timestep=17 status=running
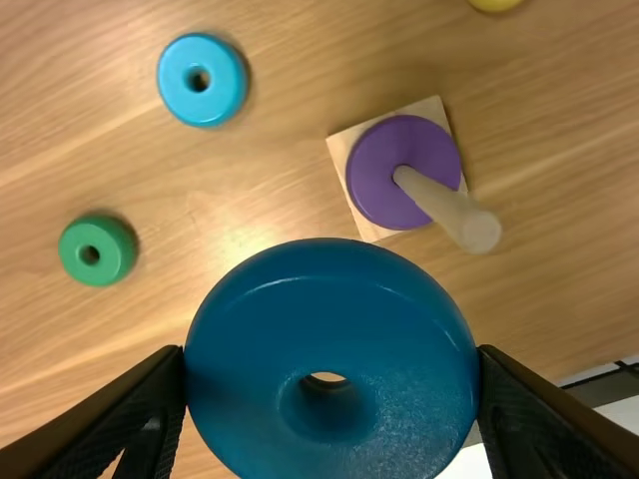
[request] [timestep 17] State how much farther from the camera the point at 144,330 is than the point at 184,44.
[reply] 78 mm.
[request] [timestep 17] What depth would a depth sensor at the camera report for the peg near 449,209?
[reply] 136 mm.
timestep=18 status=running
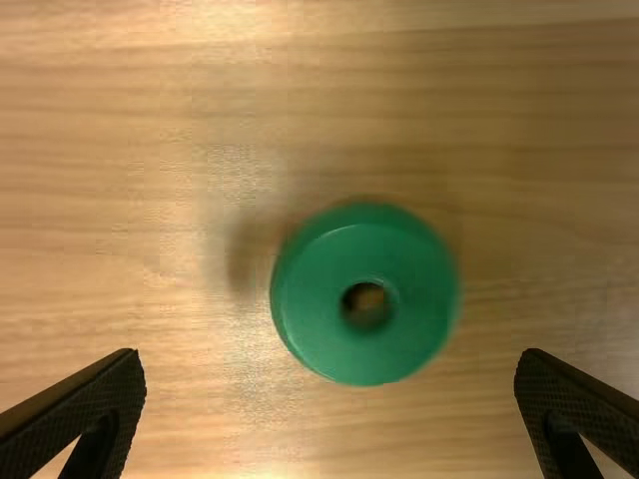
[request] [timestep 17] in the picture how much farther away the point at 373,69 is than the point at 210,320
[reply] 199 mm.
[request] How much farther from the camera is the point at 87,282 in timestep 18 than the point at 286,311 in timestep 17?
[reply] 55 mm.
